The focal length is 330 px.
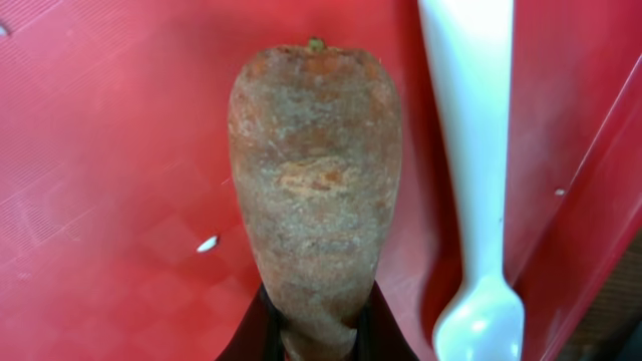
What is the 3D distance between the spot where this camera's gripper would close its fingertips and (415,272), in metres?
0.034

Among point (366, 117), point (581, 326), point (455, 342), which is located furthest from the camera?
point (581, 326)

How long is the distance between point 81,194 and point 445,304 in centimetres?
11.6

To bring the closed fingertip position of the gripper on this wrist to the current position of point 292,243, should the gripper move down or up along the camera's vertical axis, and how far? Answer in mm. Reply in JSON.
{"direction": "up", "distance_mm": 22}

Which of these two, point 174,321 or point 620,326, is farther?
point 620,326

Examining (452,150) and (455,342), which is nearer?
(452,150)

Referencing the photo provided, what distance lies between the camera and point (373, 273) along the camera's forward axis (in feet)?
0.239

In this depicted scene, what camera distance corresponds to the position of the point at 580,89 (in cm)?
9.3

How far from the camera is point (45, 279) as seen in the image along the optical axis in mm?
85

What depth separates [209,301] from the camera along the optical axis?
96 mm

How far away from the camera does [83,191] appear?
0.078m

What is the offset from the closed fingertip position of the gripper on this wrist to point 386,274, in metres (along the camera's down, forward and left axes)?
(-0.004, 0.010, -0.022)

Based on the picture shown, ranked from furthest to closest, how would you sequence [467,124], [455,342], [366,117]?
[455,342]
[467,124]
[366,117]

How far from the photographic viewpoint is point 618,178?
0.318 feet

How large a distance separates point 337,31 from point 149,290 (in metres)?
0.085

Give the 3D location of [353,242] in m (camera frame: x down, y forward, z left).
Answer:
(0.012, 0.064, -0.006)

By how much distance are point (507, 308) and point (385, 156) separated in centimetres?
8.1

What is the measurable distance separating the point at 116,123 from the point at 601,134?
13.5cm

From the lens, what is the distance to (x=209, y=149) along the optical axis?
80 mm

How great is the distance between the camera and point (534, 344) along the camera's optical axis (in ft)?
0.378

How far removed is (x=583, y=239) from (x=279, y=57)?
0.111m

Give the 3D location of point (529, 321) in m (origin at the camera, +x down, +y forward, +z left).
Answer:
(0.050, 0.115, -0.075)

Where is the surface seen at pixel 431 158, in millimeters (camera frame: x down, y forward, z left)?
(-6, 92, -31)

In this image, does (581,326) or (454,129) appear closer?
(454,129)

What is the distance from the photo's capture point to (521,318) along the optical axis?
0.109 metres

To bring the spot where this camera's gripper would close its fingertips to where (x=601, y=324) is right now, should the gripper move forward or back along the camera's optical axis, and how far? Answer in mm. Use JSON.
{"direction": "forward", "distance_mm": 46}

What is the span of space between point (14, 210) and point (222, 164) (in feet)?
0.163
